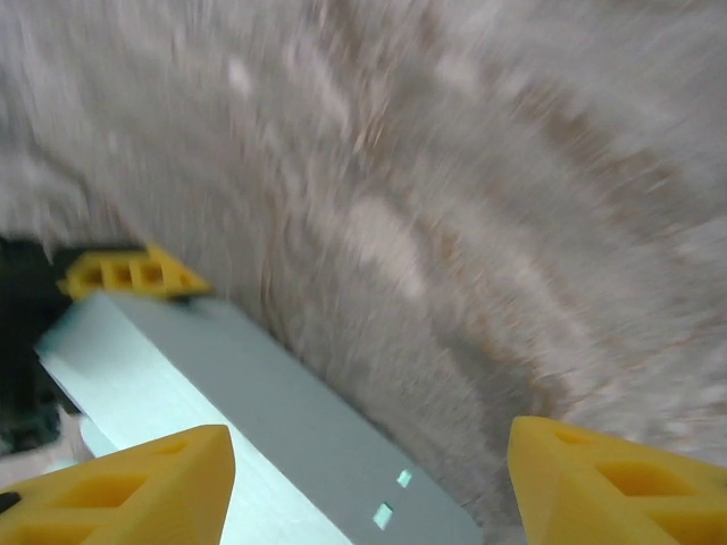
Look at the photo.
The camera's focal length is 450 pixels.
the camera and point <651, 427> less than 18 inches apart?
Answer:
Yep.
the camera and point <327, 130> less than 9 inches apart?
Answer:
Nope.
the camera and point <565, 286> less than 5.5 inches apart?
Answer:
Nope.
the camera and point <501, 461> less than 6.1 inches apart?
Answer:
Nope.
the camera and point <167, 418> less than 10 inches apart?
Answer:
Yep.
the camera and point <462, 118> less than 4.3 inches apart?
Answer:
Nope.
